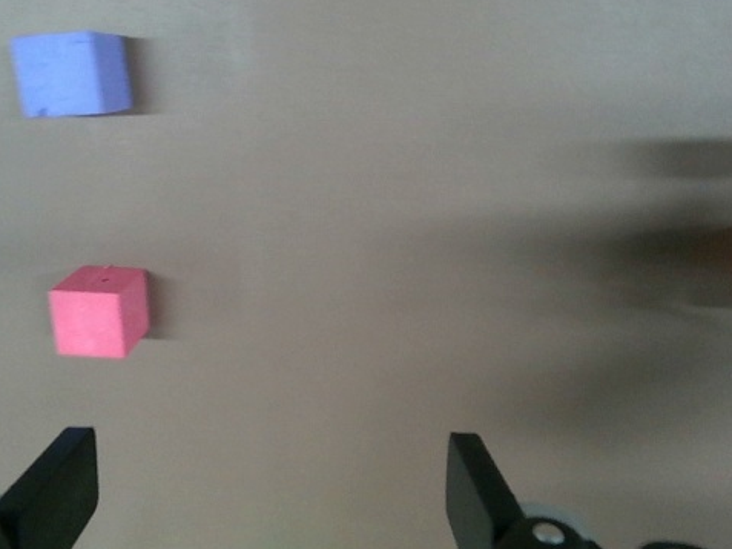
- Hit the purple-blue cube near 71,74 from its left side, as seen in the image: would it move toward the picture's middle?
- yes
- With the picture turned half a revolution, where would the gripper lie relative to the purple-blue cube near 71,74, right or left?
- left
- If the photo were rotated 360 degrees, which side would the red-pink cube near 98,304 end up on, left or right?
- left
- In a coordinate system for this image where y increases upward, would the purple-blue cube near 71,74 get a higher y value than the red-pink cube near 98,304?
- yes
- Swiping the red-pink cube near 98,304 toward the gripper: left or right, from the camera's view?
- right
